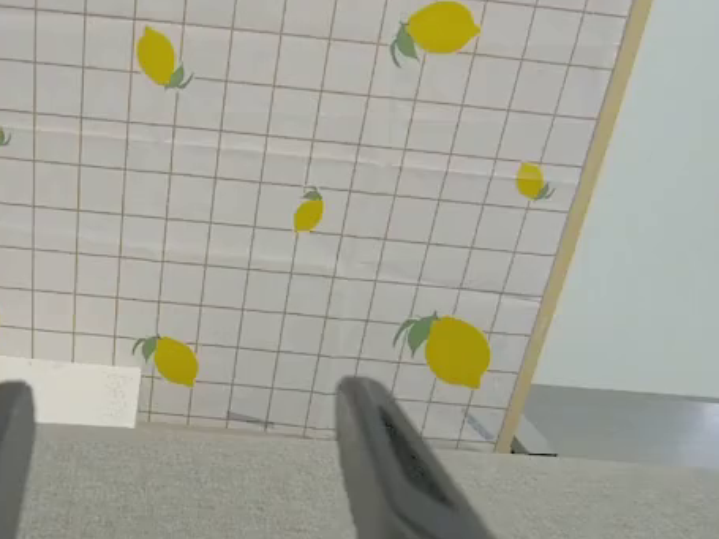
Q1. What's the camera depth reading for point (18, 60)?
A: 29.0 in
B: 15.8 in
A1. A

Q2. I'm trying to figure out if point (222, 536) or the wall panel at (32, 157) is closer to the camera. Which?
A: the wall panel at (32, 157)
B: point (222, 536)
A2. B

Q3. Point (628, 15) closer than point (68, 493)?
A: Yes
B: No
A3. B

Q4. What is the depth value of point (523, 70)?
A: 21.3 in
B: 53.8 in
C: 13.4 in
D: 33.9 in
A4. D

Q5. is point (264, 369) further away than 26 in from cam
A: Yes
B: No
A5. A

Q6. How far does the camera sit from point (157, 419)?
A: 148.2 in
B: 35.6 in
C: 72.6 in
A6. B

